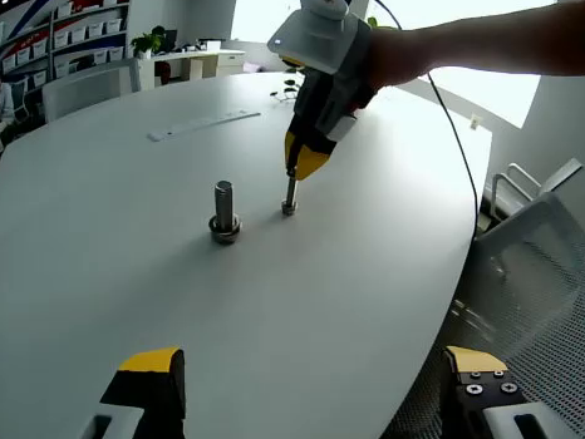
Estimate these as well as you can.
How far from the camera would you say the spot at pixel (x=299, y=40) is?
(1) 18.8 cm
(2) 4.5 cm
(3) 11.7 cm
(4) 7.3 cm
(1) 18.8 cm
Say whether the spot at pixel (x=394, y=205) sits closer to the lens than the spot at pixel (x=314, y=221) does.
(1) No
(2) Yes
(1) No
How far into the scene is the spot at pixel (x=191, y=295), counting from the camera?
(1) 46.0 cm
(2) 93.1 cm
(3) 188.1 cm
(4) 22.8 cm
(4) 22.8 cm
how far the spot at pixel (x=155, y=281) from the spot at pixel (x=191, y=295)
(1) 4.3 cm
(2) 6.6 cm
(1) 4.3 cm
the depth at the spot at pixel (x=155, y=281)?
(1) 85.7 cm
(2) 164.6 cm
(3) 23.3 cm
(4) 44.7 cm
(3) 23.3 cm
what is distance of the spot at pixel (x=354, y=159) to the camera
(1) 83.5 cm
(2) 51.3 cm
(2) 51.3 cm
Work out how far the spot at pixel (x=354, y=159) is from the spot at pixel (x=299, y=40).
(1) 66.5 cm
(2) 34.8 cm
(2) 34.8 cm
